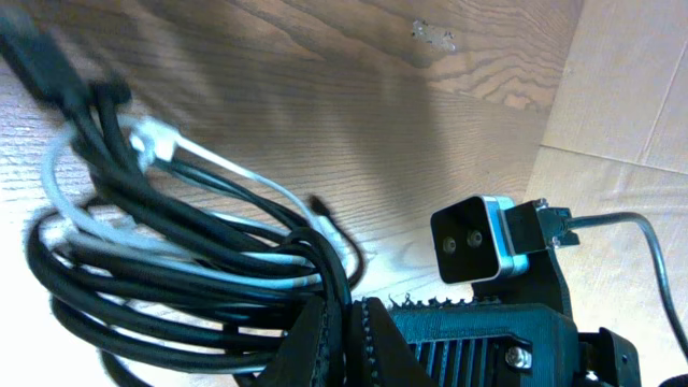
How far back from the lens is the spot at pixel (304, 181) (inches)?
10.4 inches.
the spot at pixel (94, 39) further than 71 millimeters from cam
Yes.
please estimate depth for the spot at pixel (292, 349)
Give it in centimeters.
6.5 centimeters.
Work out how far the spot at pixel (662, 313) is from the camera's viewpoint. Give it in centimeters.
63.1 centimeters.
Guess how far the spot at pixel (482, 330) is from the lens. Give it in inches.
4.2 inches.
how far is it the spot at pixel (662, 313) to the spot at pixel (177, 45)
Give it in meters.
0.855 meters.
